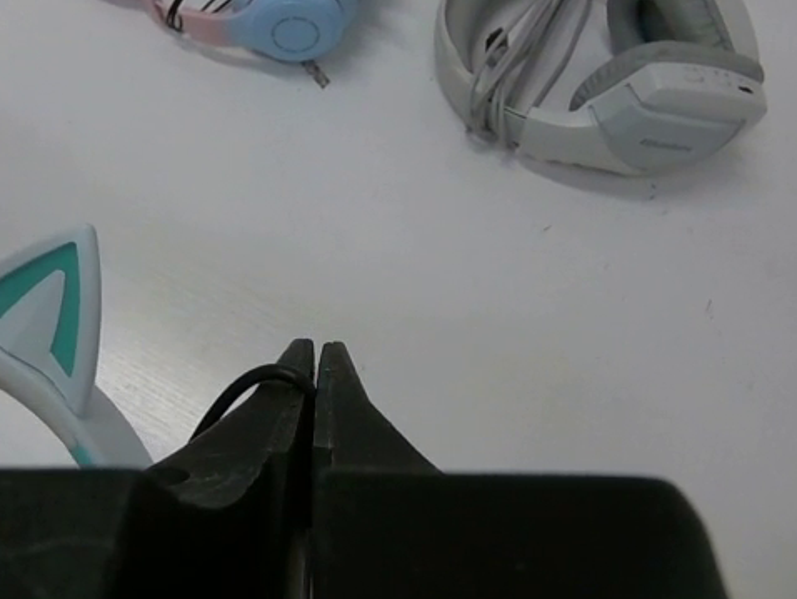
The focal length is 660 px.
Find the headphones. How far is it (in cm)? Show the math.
Location: (679, 92)
Edges: (435, 34), (763, 72)
Size in pixels = sqrt((763 - 435)^2 + (72 - 34)^2) = 330 px
True size ≈ 21.0 cm
Distance from the camera = focal length * true size / size in pixels = 660 * 21.0 / 330 = 42.0 cm
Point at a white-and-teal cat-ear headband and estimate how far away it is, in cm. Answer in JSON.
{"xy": [19, 327], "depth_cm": 18.0}
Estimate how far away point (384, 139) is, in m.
0.47
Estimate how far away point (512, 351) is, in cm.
41.1
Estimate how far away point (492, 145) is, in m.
0.47
